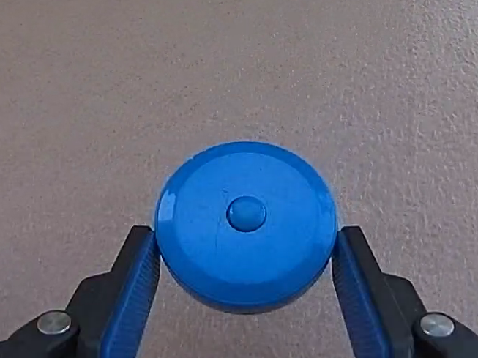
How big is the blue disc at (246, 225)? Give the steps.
Real span: about 4.8 cm
Edges: (184, 163), (307, 287)
Span in the image = sqrt((307 - 184)^2 + (287 - 163)^2) = 175 px
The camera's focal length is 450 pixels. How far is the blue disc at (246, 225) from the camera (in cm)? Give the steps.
Depth = focal length * real span / span in the image = 450 * 4.8 / 175 = 12.3 cm
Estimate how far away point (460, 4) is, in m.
0.269
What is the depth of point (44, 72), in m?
0.231
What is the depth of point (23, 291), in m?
0.165
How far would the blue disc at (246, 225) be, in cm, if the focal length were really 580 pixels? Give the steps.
Depth = focal length * real span / span in the image = 580 * 4.8 / 175 = 15.9 cm
